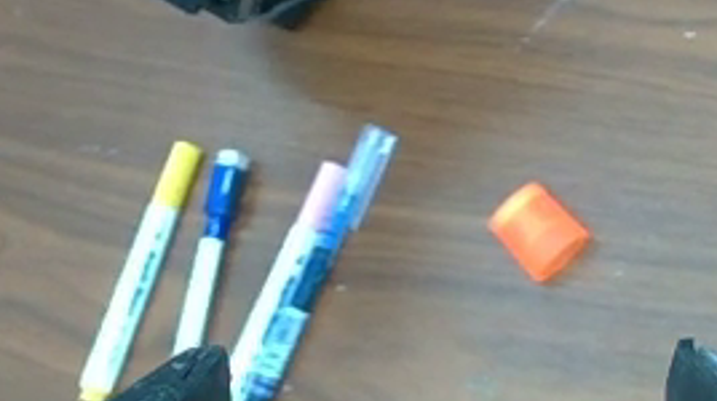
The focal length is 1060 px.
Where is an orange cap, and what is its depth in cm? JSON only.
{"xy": [531, 225], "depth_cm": 40.9}
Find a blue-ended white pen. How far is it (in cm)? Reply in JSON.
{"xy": [375, 145], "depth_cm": 44.6}
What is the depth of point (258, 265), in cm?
45.8
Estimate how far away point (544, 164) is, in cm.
42.8
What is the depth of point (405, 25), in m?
0.463
